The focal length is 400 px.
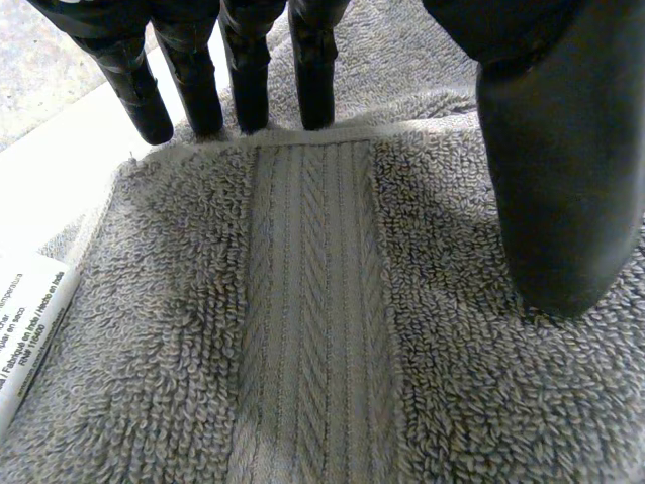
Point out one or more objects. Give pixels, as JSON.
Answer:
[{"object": "woven band", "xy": [313, 301]}]

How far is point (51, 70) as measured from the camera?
0.580 m

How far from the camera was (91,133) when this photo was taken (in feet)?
1.522

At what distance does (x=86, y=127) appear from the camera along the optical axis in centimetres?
48.8

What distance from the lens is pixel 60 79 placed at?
59.0 centimetres

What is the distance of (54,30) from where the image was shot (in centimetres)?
56.8

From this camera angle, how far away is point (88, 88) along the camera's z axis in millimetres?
617

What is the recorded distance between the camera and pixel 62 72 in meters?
0.589
